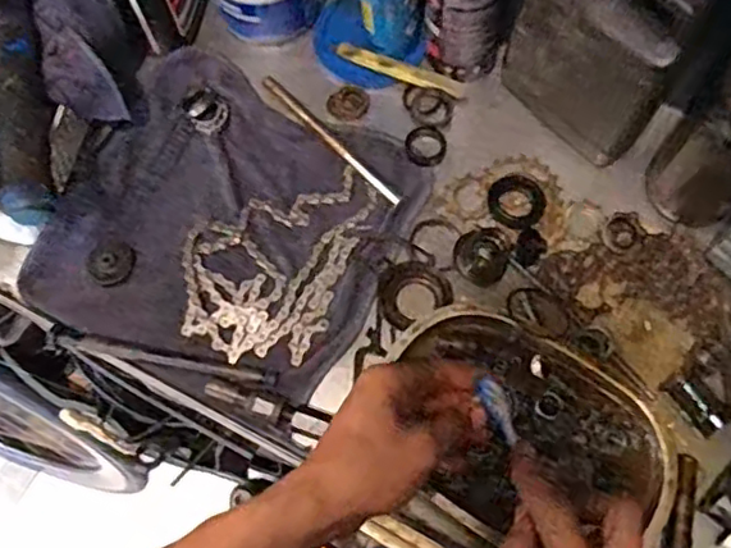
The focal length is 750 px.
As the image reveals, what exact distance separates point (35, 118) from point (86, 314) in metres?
0.158

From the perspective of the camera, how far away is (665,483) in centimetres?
53.7

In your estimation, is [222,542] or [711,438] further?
[711,438]

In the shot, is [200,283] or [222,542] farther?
[200,283]

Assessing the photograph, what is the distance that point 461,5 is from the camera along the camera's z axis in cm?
59.0

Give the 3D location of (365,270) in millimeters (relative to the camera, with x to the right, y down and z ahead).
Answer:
(0, -3, 615)

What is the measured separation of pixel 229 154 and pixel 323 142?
8.3cm

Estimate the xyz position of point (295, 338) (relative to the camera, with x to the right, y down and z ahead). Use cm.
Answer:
(-5.5, 5.1, 58.9)

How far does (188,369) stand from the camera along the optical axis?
0.580 metres

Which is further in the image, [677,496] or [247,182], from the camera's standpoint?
[247,182]

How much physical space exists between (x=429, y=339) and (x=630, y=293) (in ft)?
0.574

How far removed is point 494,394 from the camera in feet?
1.560

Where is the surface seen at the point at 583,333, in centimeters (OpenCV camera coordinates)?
(17.3, 4.7, 59.5)

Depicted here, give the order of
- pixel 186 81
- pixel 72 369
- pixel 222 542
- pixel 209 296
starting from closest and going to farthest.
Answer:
pixel 222 542, pixel 209 296, pixel 186 81, pixel 72 369

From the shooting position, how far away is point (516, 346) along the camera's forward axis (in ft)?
1.916

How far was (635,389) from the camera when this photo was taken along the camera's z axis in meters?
0.575

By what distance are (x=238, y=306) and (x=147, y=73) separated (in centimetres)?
24.5

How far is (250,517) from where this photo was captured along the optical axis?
40.8cm

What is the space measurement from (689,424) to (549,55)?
301 mm

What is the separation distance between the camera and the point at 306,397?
1.895 ft

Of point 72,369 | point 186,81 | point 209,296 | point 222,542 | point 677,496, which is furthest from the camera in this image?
point 72,369

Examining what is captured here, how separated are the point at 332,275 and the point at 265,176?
11.3 centimetres

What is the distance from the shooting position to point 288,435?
0.558 metres
